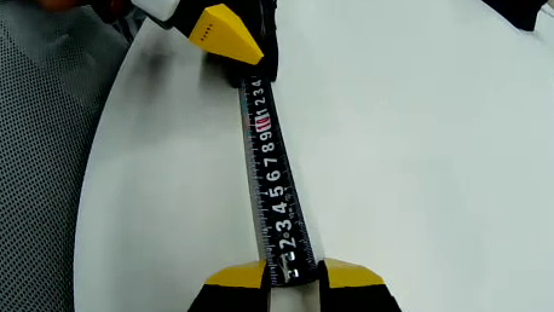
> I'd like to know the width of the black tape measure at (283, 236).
2.3 centimetres.
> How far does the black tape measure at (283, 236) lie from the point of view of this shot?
12.1 centimetres.
